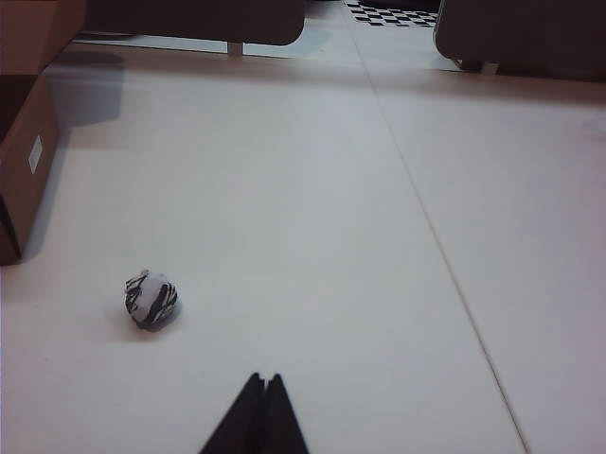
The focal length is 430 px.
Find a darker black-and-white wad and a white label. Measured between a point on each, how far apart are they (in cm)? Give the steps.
Darker black-and-white wad: at (150, 292), depth ≈ 23.9 cm
White label: at (36, 150), depth ≈ 33.2 cm
Gap in the image plane ≈ 15.4 cm
Depth gap = 33.2 - 23.9 = 9.3 cm
Straight-line distance = √(gap in the image plane² + depth gap²) = √(15.4² + 9.3²) = 18.0 cm
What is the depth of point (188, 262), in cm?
29.5
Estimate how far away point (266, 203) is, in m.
0.357
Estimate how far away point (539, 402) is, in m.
0.234
